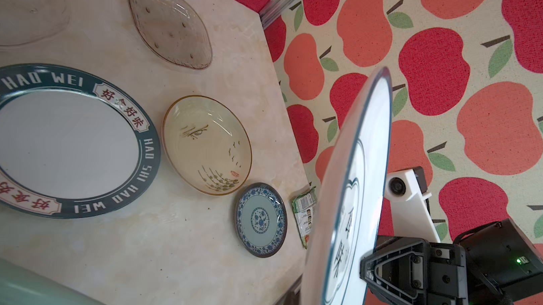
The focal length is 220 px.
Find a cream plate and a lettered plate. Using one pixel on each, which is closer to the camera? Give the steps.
Cream plate: at (208, 144), depth ≈ 44.2 cm
Lettered plate: at (63, 144), depth ≈ 27.9 cm
Compare the depths: 27.9 < 44.2
Closer: lettered plate
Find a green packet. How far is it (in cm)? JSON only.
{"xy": [305, 216], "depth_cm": 61.9}
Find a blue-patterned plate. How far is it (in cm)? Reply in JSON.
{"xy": [261, 220], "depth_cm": 50.3}
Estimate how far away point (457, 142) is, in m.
0.534
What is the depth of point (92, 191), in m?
0.289
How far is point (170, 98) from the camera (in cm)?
40.4
